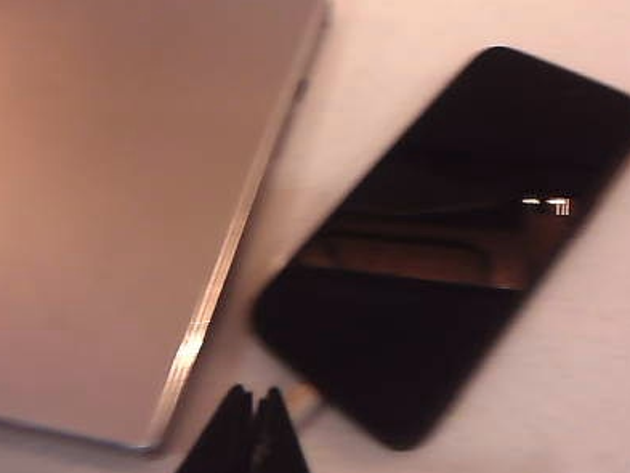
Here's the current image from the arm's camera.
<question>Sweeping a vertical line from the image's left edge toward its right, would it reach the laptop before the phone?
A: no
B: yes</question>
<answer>B: yes</answer>
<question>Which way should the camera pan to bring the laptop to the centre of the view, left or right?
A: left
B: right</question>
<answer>A: left</answer>
